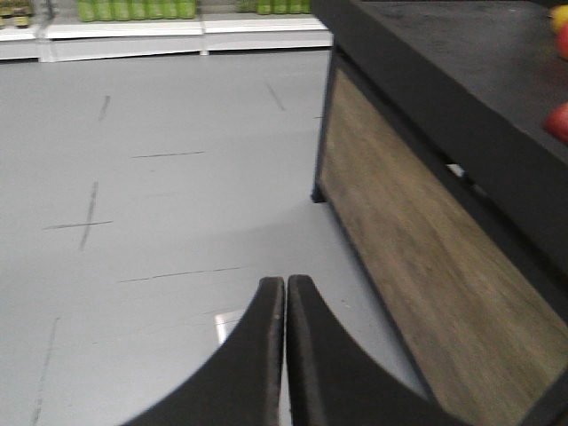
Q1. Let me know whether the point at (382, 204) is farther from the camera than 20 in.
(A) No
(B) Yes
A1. B

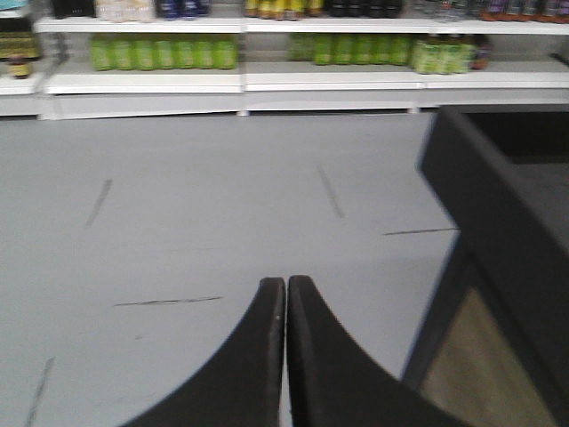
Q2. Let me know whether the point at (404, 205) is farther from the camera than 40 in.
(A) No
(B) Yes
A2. B

